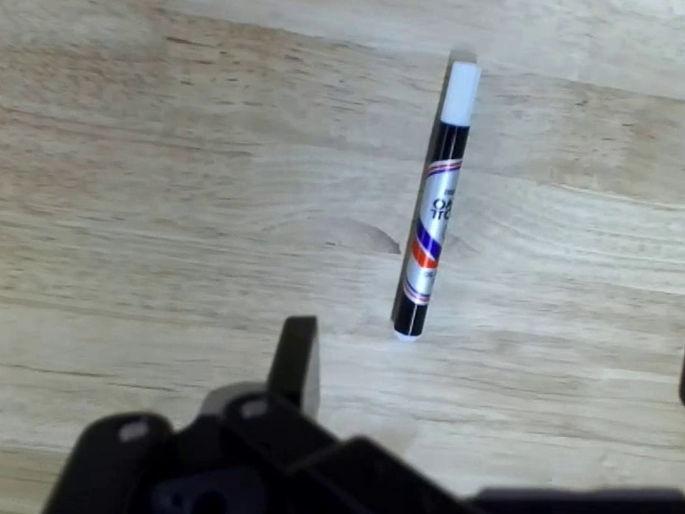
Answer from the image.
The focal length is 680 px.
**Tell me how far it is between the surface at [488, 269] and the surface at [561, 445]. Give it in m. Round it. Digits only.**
0.13

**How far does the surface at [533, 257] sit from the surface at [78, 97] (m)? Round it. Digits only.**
0.24

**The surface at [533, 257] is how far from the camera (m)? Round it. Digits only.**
0.36

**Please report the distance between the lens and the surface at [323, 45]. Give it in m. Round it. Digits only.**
0.32

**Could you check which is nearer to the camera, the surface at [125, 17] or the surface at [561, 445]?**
surface at [125, 17]

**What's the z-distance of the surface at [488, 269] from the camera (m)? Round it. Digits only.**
0.37

